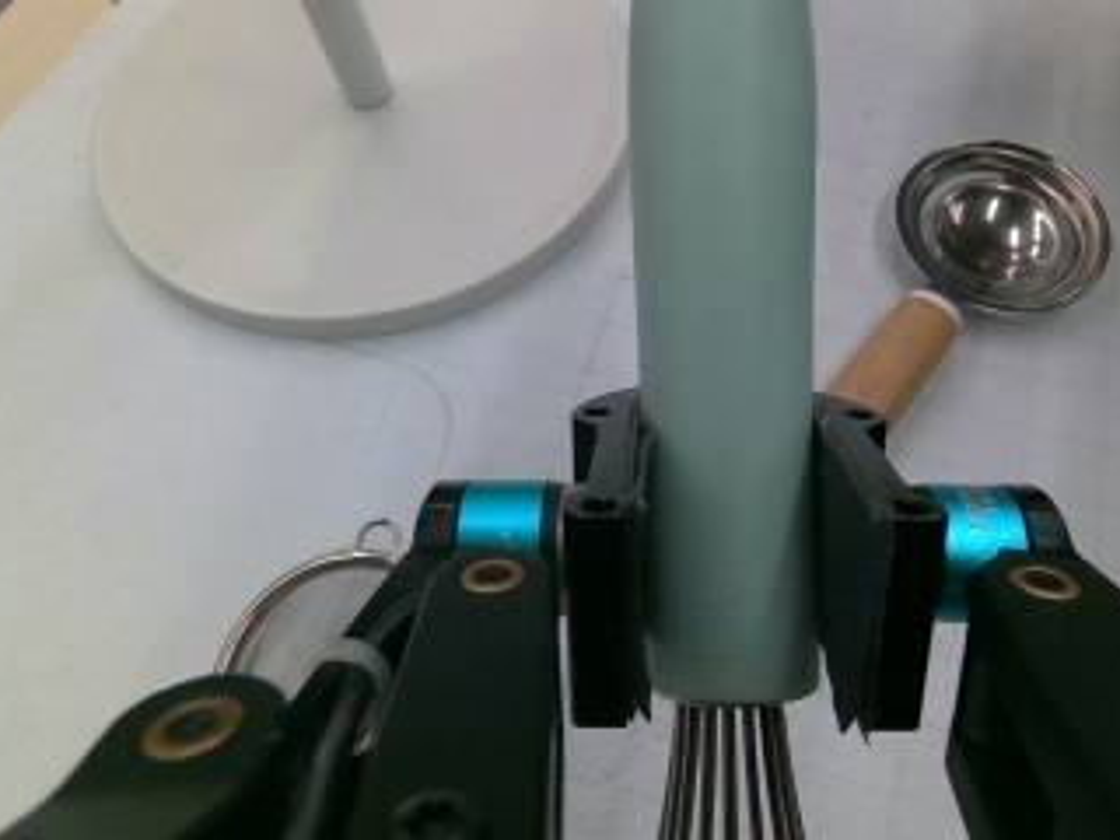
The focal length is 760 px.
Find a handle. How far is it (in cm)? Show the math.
Pixel: (890, 365)
Opposite edges: (873, 335), (928, 373)
Apparent size = √((928 - 873)² + (373 - 335)²) = 67 px
Actual size ≈ 2.0 cm
Depth = focal length · actual size / apparent size = 760 · 2.0 / 67 = 22.7 cm
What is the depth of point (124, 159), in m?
0.28
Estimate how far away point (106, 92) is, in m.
0.29
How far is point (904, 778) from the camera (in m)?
0.20
